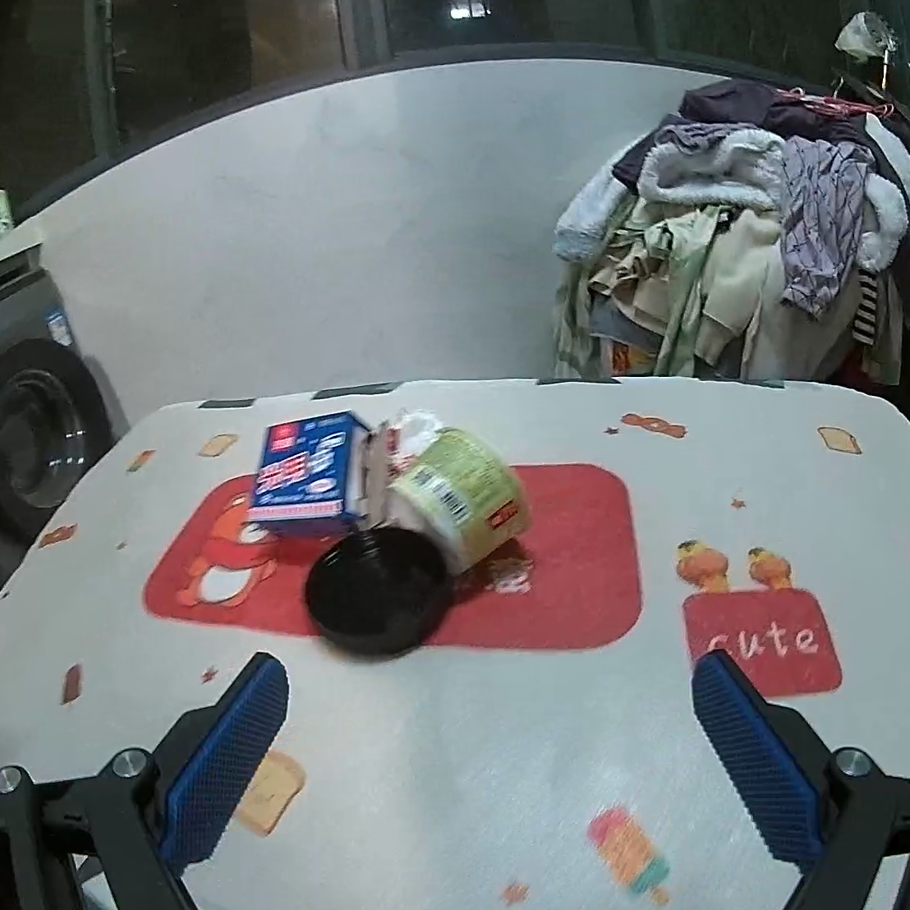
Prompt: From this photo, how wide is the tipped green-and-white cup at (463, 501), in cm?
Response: 7.5 centimetres

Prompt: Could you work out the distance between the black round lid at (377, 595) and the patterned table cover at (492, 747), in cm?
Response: 12.2 centimetres

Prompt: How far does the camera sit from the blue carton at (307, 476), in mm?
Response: 337 millimetres

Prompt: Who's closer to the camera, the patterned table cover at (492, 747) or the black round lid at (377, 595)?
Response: the patterned table cover

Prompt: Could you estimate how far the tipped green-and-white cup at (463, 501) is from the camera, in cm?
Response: 28.3 centimetres

